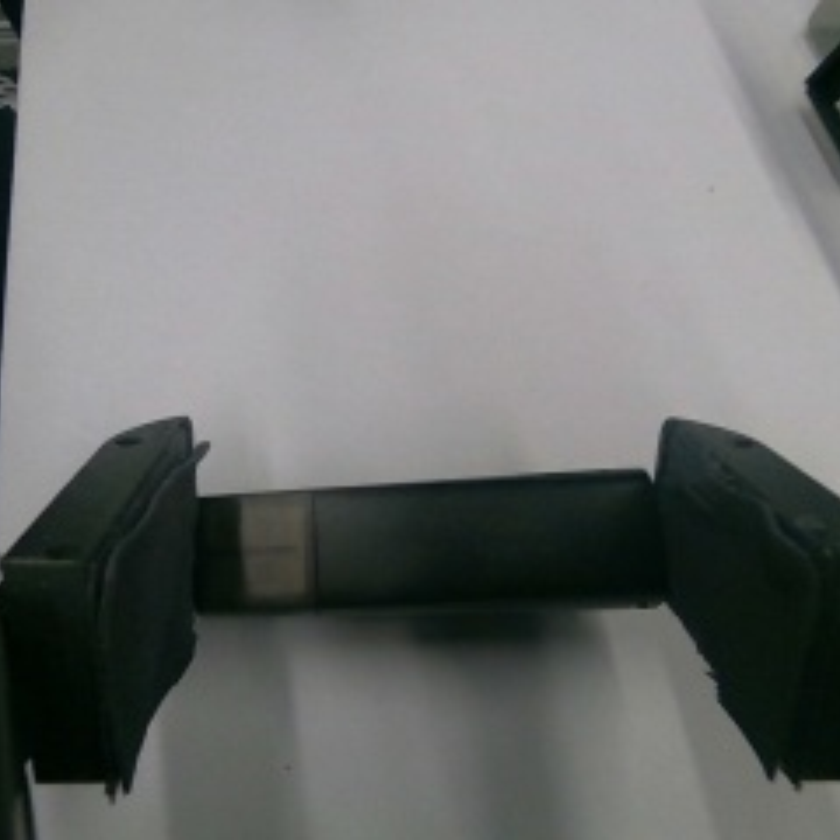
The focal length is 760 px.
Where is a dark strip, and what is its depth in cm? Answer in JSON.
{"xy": [446, 540], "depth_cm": 8.7}
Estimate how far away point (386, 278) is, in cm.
13.9
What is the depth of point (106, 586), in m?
0.061
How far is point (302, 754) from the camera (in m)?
0.105
